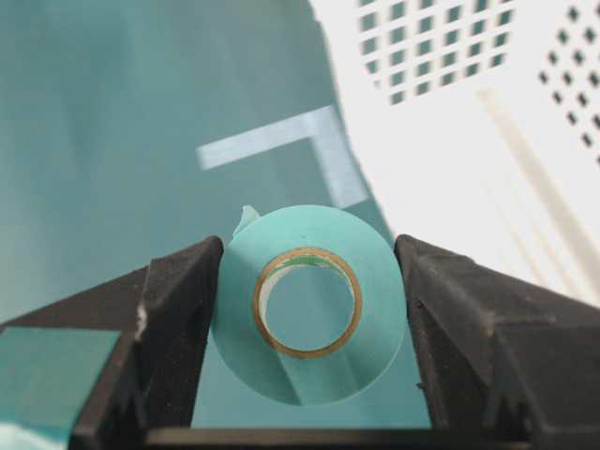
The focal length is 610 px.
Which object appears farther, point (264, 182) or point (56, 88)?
point (56, 88)

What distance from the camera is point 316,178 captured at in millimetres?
363

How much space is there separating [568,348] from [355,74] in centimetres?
19.2

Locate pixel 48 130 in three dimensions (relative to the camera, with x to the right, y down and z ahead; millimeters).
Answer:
(-166, -69, 406)

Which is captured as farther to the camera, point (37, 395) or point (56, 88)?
point (56, 88)

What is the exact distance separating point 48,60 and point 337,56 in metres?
0.26

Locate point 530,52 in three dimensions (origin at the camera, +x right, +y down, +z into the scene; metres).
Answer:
(0.132, -0.103, 0.344)

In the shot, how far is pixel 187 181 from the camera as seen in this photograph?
1.227ft

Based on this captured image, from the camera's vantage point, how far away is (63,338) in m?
0.09

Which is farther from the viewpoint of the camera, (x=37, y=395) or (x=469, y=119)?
(x=469, y=119)

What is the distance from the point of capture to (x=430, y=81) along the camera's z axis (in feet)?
1.15

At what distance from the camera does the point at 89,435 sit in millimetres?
78

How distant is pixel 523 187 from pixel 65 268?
26.7 cm

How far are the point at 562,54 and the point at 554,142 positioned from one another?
48mm

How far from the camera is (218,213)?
36.1 cm

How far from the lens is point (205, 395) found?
1.032 ft

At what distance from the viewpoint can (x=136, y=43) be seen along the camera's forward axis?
432mm

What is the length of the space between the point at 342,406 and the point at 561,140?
0.19m

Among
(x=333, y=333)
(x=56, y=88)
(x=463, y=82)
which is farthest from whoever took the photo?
(x=56, y=88)

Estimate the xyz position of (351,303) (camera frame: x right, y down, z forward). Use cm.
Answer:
(2.9, 3.7, 32.6)

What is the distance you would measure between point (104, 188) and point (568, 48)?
0.28 m

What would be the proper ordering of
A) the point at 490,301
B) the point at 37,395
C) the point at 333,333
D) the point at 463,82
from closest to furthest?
the point at 37,395 < the point at 490,301 < the point at 333,333 < the point at 463,82

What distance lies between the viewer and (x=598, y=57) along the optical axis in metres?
0.29
